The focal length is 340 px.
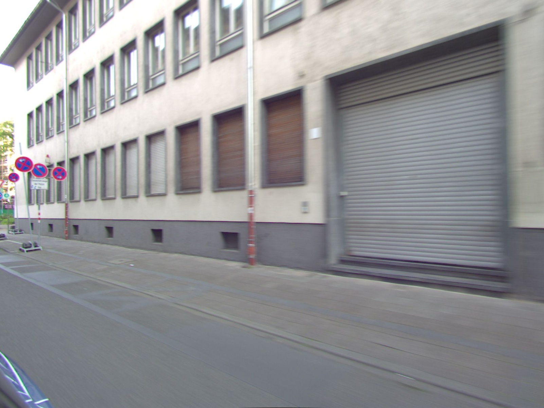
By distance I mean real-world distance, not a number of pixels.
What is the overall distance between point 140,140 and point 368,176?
8.41m

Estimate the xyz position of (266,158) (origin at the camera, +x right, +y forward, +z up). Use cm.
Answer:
(-12, 800, 105)

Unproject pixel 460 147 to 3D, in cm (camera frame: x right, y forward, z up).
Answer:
(308, 544, 90)

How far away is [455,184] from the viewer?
5522 mm

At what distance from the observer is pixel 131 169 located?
12659 millimetres

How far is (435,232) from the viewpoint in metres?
5.71

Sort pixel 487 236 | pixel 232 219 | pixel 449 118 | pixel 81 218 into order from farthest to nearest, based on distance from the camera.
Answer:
pixel 81 218 → pixel 232 219 → pixel 449 118 → pixel 487 236

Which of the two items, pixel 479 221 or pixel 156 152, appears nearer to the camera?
pixel 479 221

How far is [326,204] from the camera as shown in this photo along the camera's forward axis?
263 inches

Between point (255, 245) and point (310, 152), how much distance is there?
2.52 m

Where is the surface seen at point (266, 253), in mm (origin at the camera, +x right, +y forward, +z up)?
(-120, 7867, -1114)

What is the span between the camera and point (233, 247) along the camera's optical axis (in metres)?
8.87

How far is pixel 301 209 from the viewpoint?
7151 millimetres

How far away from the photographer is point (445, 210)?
5.60 metres

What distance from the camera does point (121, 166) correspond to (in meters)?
12.8

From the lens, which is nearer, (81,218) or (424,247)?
(424,247)

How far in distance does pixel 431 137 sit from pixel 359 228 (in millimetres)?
2105

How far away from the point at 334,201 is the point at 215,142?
3.96 metres

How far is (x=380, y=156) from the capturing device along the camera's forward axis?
638cm

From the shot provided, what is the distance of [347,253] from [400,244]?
3.68 feet

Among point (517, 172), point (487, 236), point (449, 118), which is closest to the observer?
point (517, 172)

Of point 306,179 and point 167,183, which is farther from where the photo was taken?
point 167,183

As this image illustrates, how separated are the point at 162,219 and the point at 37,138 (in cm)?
1452
